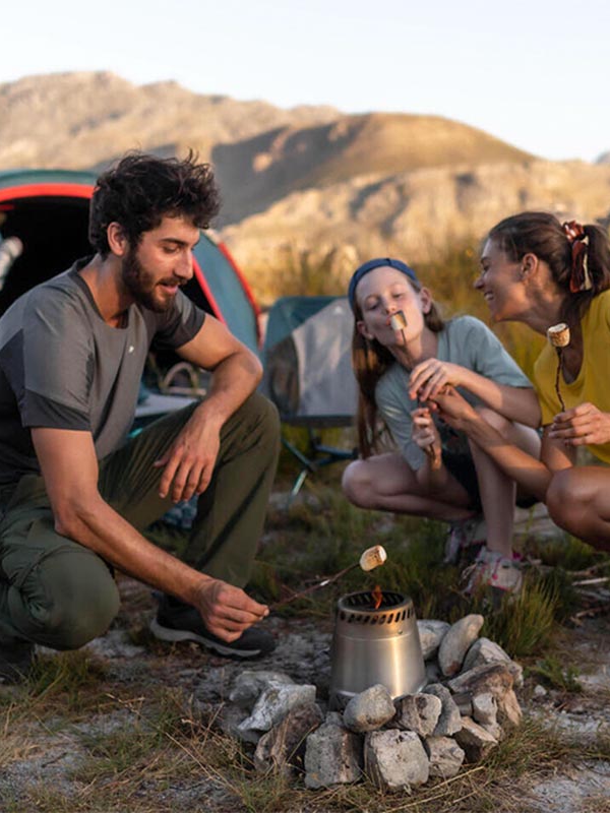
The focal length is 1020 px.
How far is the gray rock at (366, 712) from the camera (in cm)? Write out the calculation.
Endpoints: (344, 724), (392, 698)
True size ≈ 12.1 cm
Size in the image = √((392 - 344)² + (724 - 698)²) = 55 px
Distance = focal length · true size / size in the image = 1020 · 12.1 / 55 = 224.4 cm
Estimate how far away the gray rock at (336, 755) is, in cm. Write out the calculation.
Endpoints: (333, 712), (333, 788)
True size ≈ 16.5 cm
Size in the image = 788 - 712 = 76 px
Distance = focal length · true size / size in the image = 1020 · 16.5 / 76 = 221.4 cm
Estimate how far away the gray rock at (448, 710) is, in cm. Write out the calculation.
Endpoints: (438, 682), (450, 736)
True size ≈ 12.5 cm
Size in the image = √((450 - 438)² + (736 - 682)²) = 55 px
Distance = focal length · true size / size in the image = 1020 · 12.5 / 55 = 231.8 cm
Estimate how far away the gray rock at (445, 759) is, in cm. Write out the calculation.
Endpoints: (444, 737), (444, 778)
True size ≈ 9.1 cm
Size in the image = 778 - 737 = 41 px
Distance = focal length · true size / size in the image = 1020 · 9.1 / 41 = 226.4 cm
